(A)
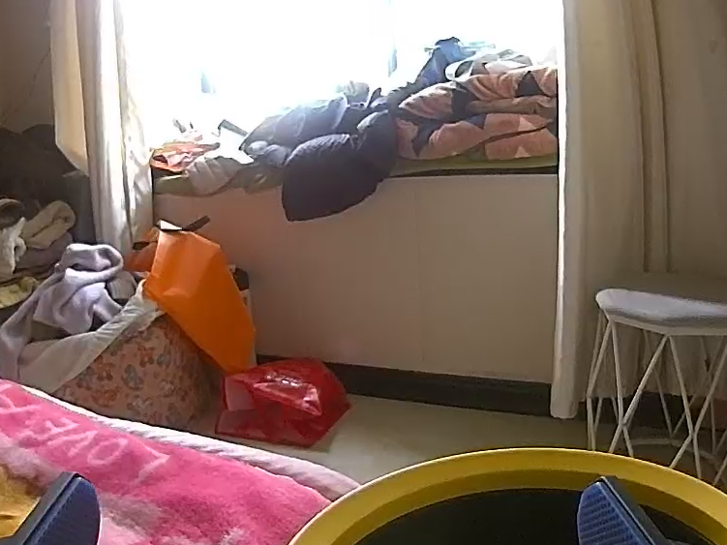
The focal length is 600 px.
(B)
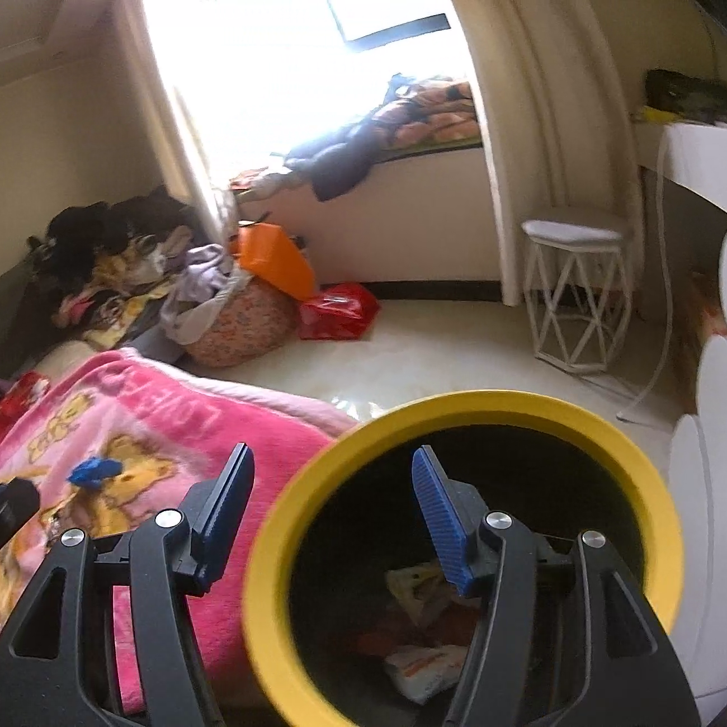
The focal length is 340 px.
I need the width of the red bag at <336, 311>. 0.36 metres
